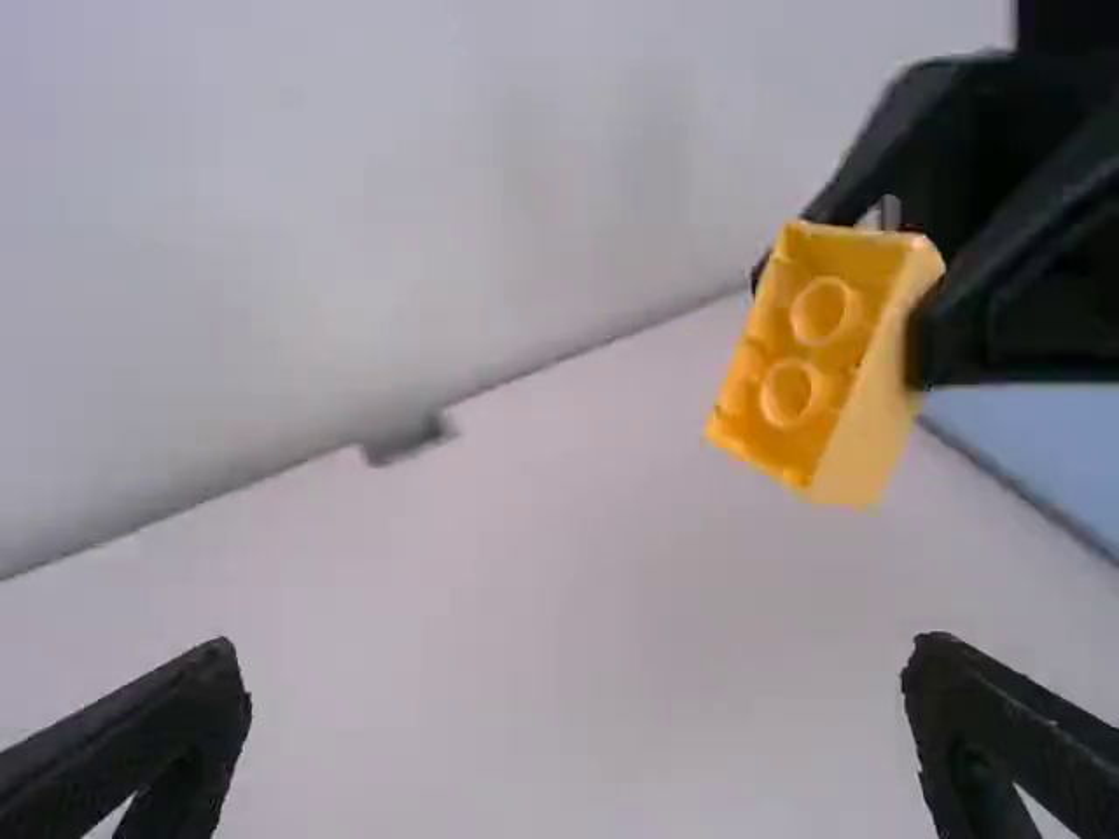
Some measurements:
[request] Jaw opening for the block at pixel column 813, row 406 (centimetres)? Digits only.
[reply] 2.9
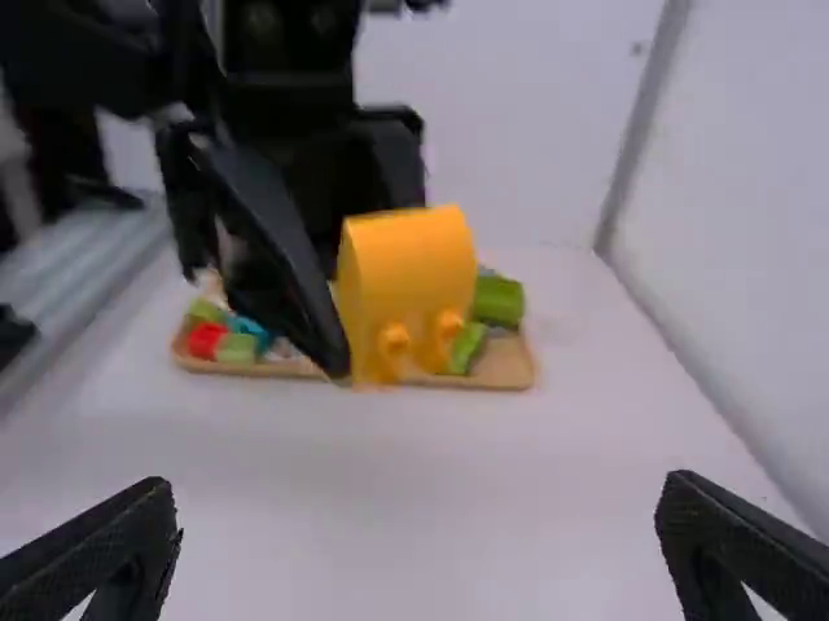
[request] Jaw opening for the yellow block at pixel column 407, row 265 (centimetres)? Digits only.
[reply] 3.8
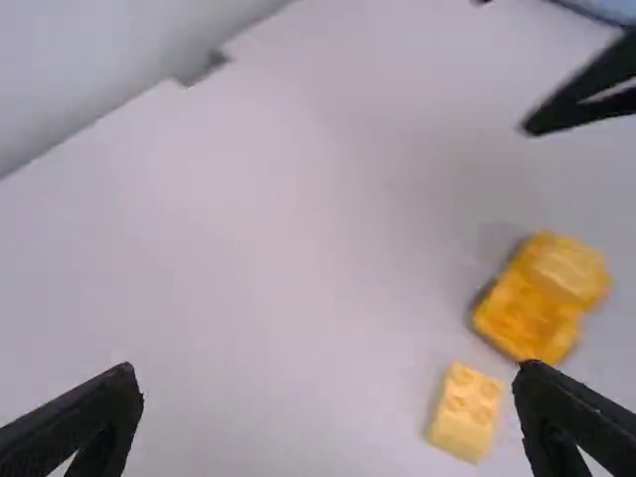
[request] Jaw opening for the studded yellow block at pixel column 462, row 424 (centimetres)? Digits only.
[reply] 3.3
